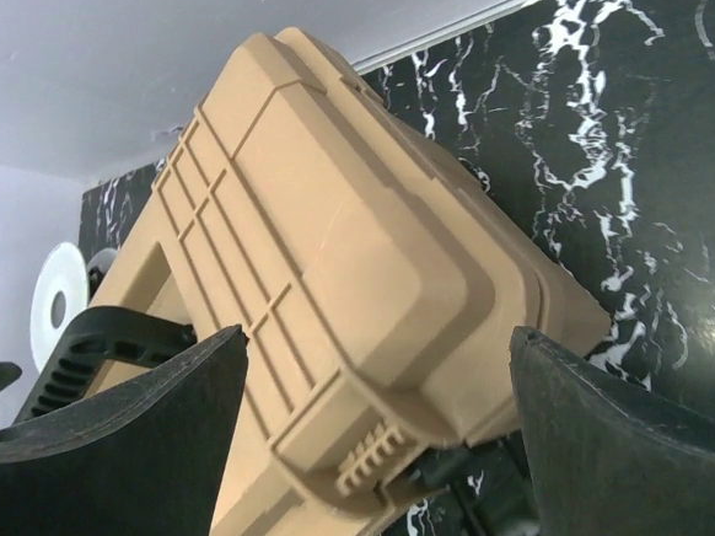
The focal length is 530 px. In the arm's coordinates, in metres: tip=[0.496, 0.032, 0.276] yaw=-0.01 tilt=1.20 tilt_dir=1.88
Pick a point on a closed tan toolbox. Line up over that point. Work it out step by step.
Closed tan toolbox: pixel (354, 273)
Going straight down, the gripper lands at: (487, 345)
Offset right in the picture ≈ -0.042 m
Offset up in the picture ≈ 0.029 m
Picture right, in the arm's axes = (cos(yaw), sin(yaw)) = (cos(-0.01), sin(-0.01)) = (1.000, -0.010)
Picture up, in the arm's axes = (-sin(yaw), cos(yaw)) = (0.010, 1.000)
Move = offset right × picture right + offset up × picture up = -0.042 × (1.000, -0.010) + 0.029 × (0.010, 1.000) = (-0.042, 0.029) m
New position = tip + move = (0.496, 0.032) + (-0.042, 0.029) = (0.454, 0.061) m
Length of the move = √((-0.042)² + 0.029²) = 0.051 m
Lined up before moving (within 0.02 m)? 0.051 ≥ 0.02, so no
